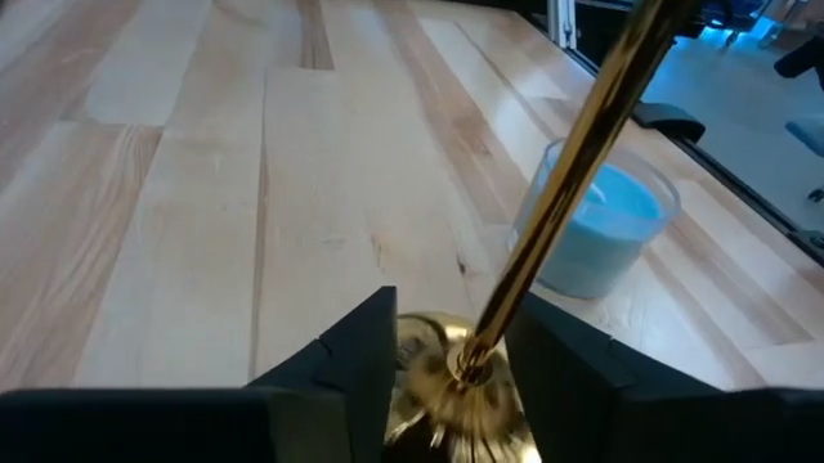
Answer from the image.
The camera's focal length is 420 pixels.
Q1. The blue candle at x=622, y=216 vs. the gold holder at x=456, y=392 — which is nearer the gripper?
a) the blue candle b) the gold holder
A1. b) the gold holder

